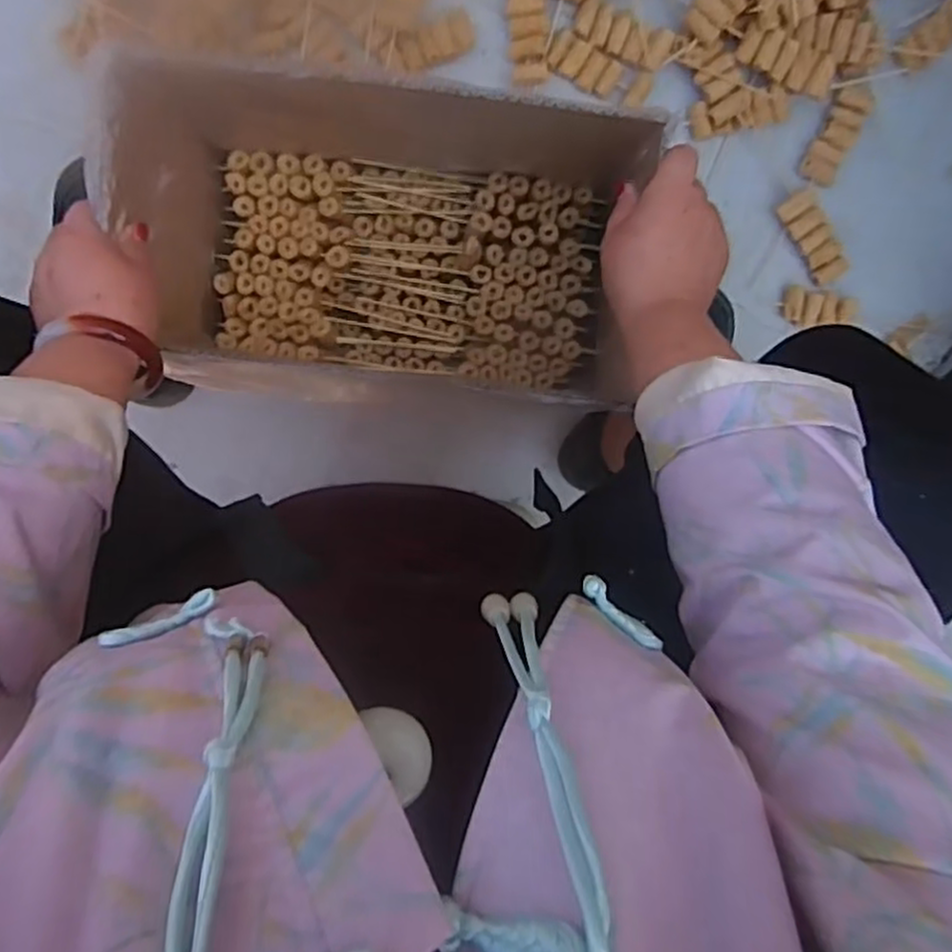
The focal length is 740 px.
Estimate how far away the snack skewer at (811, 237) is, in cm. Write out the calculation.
Endpoints: (791, 193), (834, 283)
Physical size ≈ 10.6 cm
Size in pixels = √((834 − 791)² + (283 − 193)²) = 100 px
Depth = focal length × physical size / size in pixels = 740 × 10.6 / 100 = 78.4 cm
